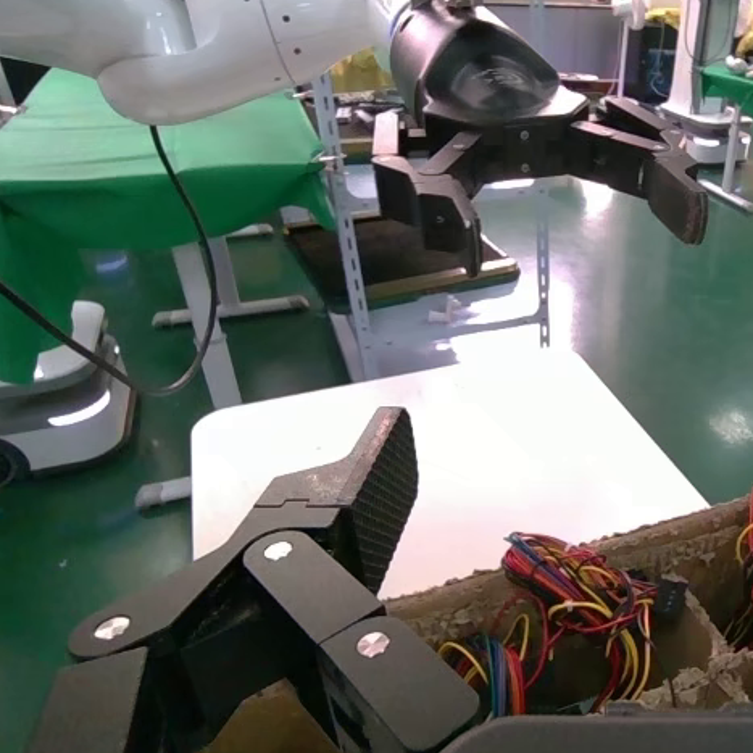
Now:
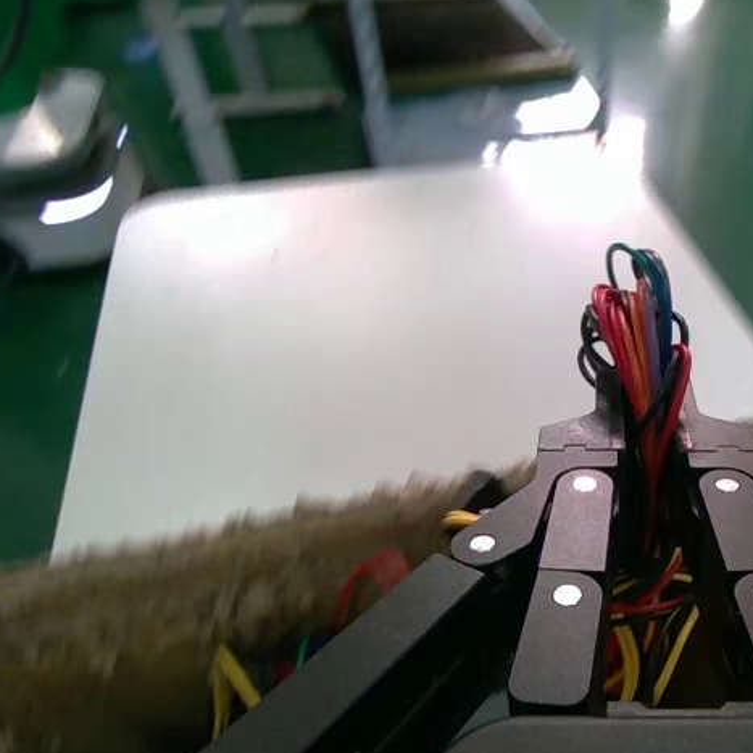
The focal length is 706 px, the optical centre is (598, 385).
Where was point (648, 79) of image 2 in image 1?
[574, 267]
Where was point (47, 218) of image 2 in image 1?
[51, 427]
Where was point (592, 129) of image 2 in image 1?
[536, 321]
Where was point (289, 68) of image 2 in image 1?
[258, 276]
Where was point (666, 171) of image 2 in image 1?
[595, 342]
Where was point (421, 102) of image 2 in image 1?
[392, 306]
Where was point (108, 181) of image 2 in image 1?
[108, 390]
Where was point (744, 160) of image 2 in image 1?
[665, 327]
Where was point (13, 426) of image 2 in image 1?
[16, 624]
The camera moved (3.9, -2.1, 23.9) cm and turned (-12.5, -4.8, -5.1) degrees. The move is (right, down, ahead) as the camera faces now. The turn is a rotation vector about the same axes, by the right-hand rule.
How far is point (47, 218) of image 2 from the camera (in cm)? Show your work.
Match in image 1: (51, 427)
Lens distortion: too large to triangulate
Depth by eye ~ 153.5 cm
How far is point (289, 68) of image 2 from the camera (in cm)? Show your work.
Match in image 1: (258, 276)
Lens distortion: small
Without the rotation = (258, 276) rotated by (12.5, 4.8, 5.1) degrees = (328, 89)
Shift in x = 328 - 289 = 39 px
Pixels from centre = 328 - 598 = -270 px
Depth = (focal length * move right - pixels from centre * move ahead) / shift = (706 * 3.9 - (-270) * 23.9) / 39 = (2753.4 - (-6453)) / 39 = 9206.4 / 39 = 236.1 cm
